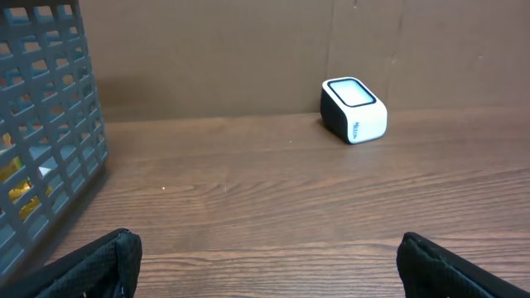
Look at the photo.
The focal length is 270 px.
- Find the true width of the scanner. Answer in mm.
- My estimate is 124 mm.
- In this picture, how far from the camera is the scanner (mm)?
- 475 mm.
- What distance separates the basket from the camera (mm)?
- Maybe 275 mm.
